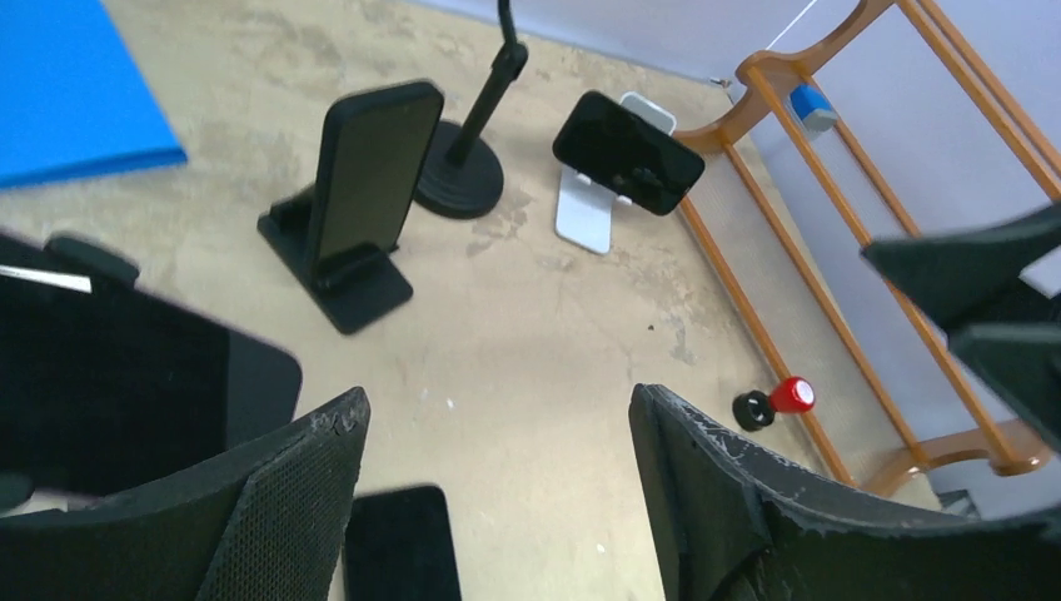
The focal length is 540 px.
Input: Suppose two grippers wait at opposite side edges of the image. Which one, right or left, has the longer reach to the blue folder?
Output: Right.
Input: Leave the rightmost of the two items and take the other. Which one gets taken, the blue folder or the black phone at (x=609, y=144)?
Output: The blue folder.
